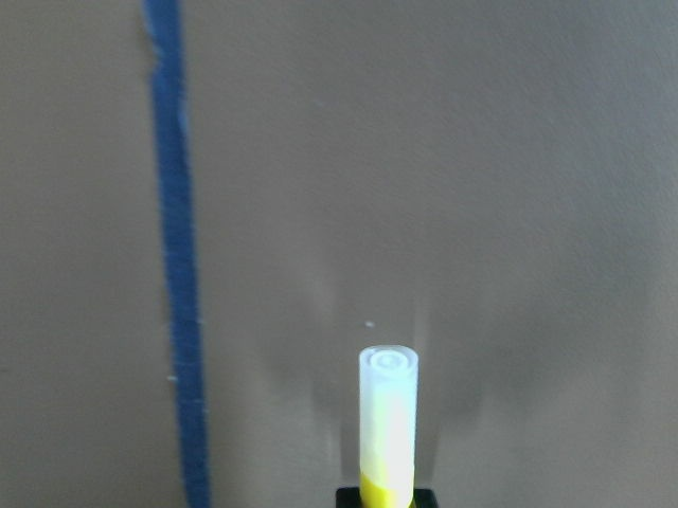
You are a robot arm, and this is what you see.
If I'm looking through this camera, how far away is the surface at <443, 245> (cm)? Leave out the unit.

14.3

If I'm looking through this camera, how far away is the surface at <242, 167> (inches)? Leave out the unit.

5.5

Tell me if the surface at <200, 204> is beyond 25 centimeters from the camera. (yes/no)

no

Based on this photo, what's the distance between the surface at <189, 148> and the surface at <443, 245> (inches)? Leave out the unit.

3.1

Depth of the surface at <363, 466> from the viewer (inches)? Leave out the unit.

5.4

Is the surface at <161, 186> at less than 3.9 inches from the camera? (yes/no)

no

